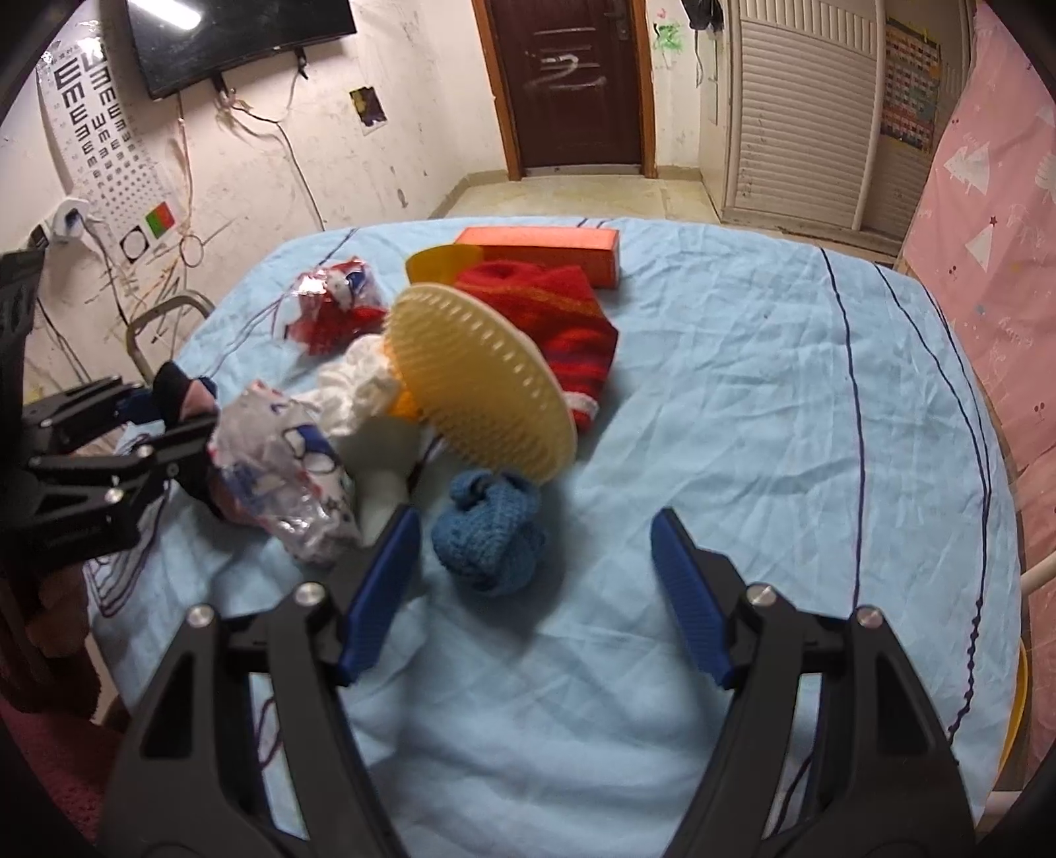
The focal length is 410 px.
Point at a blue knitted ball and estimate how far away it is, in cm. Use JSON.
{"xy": [492, 535], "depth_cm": 10.3}
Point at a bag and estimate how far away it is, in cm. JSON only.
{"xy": [284, 476], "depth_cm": 9.5}
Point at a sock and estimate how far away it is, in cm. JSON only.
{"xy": [185, 395], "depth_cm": 15.1}
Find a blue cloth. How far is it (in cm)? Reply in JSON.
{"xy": [792, 429], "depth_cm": 13.7}
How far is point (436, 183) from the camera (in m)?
1.93
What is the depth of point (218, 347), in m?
0.24
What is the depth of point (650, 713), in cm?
8.8
